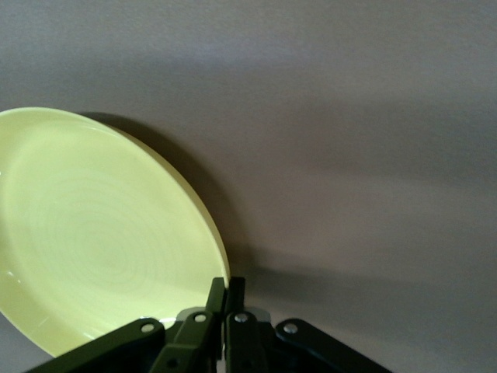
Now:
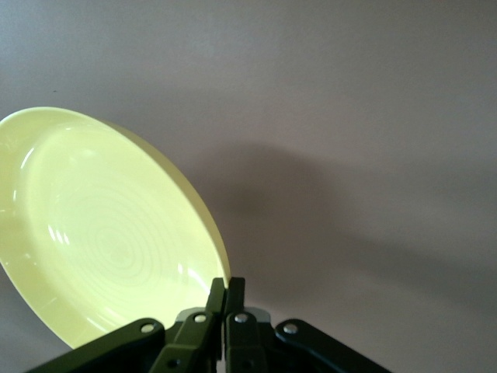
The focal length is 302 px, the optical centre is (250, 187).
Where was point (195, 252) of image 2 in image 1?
moved
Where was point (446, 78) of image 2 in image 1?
out of view
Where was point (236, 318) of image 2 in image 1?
on the gripper
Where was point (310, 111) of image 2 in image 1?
out of view
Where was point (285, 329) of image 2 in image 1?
on the gripper
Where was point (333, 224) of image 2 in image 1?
[143, 110]
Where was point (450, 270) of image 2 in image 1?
[386, 168]
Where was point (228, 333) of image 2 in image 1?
on the gripper
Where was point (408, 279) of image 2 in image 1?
[307, 203]
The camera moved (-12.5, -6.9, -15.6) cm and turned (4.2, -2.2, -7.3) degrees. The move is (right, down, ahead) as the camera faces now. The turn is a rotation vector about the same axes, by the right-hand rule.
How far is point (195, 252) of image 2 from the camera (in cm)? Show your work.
In image 1: it moved, so can't triangulate
Estimated depth ≈ 16.8 cm
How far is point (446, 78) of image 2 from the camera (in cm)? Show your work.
In image 1: out of view, so can't triangulate
Estimated depth ≈ 24.1 cm
